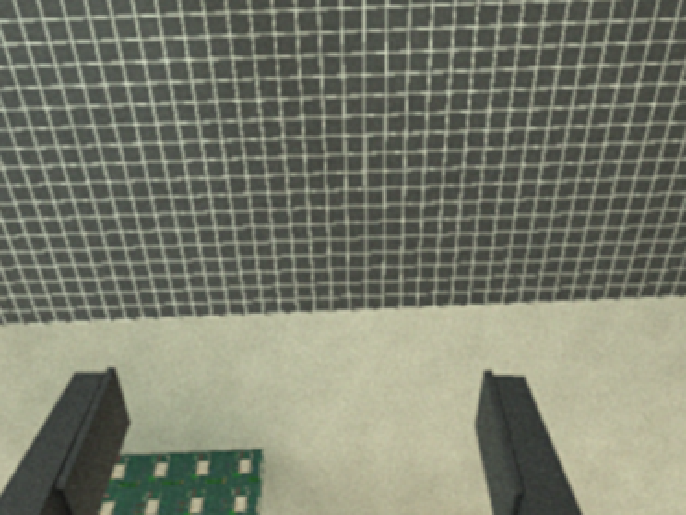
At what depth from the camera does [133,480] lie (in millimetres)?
1618

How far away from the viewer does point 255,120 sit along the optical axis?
1.270ft

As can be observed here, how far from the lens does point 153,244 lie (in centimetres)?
43.6

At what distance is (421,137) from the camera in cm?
39.8

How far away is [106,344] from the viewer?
1.469 metres

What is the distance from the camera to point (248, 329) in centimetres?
145.9

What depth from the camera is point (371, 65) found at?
0.370 m

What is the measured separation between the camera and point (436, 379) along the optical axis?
5.163 feet
